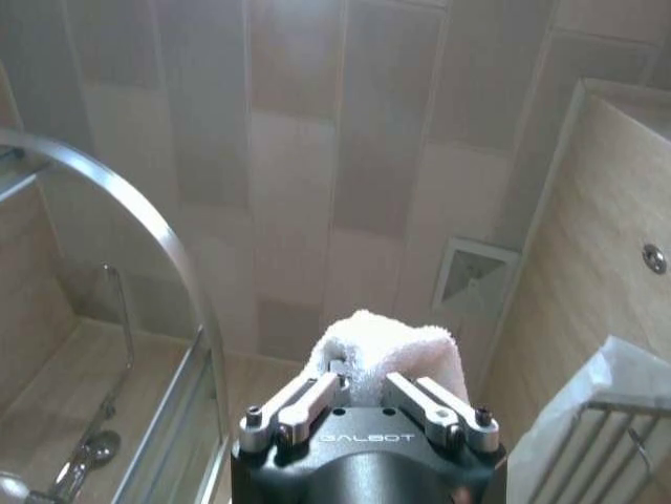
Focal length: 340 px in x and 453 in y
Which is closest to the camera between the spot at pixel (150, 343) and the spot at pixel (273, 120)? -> The spot at pixel (273, 120) is nearer.
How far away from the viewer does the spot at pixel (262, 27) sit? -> Roughly 105 centimeters from the viewpoint.
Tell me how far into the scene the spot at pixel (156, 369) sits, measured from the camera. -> I'd say 153 centimeters.
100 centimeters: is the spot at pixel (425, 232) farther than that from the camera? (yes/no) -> yes
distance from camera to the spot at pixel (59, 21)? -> Somewhere near 111 centimeters.
